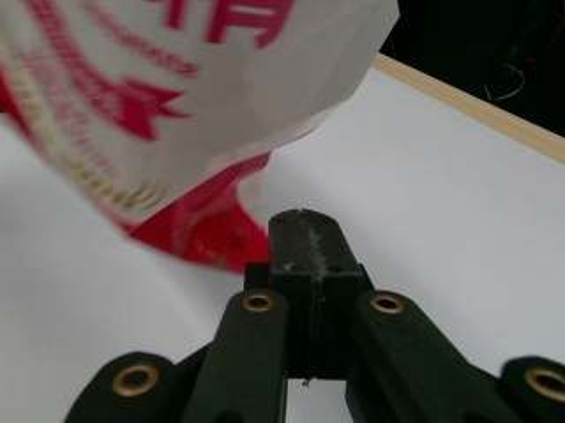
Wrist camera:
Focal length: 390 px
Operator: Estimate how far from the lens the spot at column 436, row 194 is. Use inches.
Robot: 12.5
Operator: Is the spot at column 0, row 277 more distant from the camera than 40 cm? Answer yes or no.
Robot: No.
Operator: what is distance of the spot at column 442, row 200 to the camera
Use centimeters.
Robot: 31.3
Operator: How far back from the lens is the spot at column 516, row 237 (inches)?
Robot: 11.4
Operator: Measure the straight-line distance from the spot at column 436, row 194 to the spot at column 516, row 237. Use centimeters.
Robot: 6.3
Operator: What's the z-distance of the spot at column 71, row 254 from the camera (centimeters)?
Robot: 25.2
